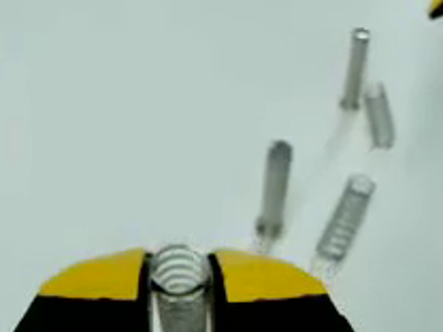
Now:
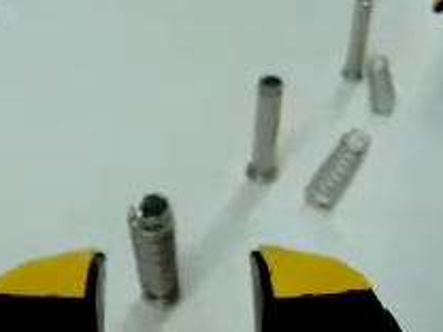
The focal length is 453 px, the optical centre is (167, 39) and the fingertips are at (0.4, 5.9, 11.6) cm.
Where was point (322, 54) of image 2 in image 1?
[315, 80]
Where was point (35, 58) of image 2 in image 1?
[20, 104]
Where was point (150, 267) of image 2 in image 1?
out of view
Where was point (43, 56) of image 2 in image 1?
[28, 101]
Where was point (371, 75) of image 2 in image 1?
[368, 103]
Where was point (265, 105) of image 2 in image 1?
[274, 170]
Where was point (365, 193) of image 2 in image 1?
[374, 237]
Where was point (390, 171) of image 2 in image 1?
[396, 208]
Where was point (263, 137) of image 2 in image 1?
[271, 196]
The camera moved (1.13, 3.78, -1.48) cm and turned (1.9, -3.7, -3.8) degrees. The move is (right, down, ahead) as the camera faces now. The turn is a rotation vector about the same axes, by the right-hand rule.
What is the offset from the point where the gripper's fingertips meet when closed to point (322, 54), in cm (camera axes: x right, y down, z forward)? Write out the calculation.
Same point in image 1: (315, 80)
Lens distortion: small
With the camera's turn undone = (315, 80) rotated by (-1.9, 3.7, 3.8) degrees = (345, 107)
Parallax in y = 107 − 54 = 53 px
Pixels from centre = 107 − 39 = 68 px
Depth = (focal length × move down − pixels from centre × move ahead) / parallax = (453 × 3.78 − 68 × (-1.48)) / 53 = (1712.34 − (-100.64)) / 53 = 1812.98 / 53 = 34.2 cm
Right of the camera ≈ 12.2 cm
Down from the camera ≈ 1.1 cm
From the fingertips = (right, down, depth) − fingertips = (12.2, 1.1, 34.2) − (0.4, 5.9, 11.6) = (11.8, -4.8, 22.6) cm
Between the fingers? no
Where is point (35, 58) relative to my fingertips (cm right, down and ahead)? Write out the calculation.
Same point in image 1: (20, 104)
Lens distortion: small
With the camera's turn undone = (20, 104) rotated by (-1.9, 3.7, 3.8) degrees = (47, 109)
Parallax in y = 109 − 58 = 51 px
Pixels from centre = 109 − 39 = 70 px
Depth = (focal length × move down − pixels from centre × move ahead) / parallax = (453 × 3.78 − 70 × (-1.48)) / 51 = (1712.34 − (-103.6)) / 51 = 1815.94 / 51 = 35.6 cm
Right of the camera ≈ -10.7 cm
Down from the camera ≈ 1.5 cm
From the fingertips = (right, down, depth) − fingertips = (-10.7, 1.5, 35.6) − (0.4, 5.9, 11.6) = (-11.1, -4.4, 24.0) cm
Between the fingers? no
